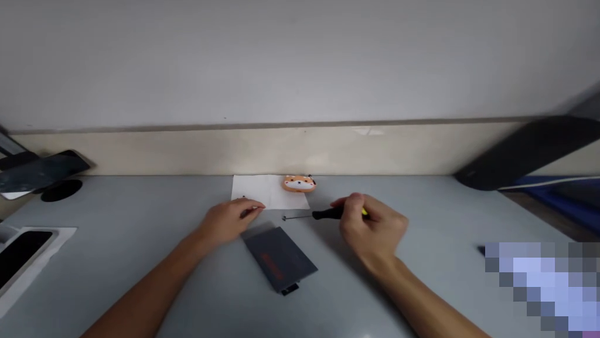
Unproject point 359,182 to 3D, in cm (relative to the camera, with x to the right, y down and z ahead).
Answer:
(13.1, 4.0, 51.8)

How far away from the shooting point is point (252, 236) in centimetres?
33.7

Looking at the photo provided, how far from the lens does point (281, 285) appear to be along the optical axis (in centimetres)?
28.5

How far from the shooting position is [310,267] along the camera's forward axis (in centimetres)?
30.8

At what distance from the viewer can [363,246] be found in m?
0.295

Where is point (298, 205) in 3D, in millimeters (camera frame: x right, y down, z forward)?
(-8, 103, 419)

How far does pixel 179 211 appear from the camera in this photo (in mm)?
353

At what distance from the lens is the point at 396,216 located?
29.6cm

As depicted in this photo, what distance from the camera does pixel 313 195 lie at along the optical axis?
455 millimetres

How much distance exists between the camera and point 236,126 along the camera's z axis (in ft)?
1.146

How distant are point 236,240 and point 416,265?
16.32 inches

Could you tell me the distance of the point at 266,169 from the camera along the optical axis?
0.446 m

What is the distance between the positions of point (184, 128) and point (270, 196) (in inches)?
10.79

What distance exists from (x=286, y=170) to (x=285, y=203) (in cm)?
10.5

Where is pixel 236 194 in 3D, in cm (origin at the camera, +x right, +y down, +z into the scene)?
(-14.4, 7.9, 41.0)

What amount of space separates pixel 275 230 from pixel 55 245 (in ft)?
1.390
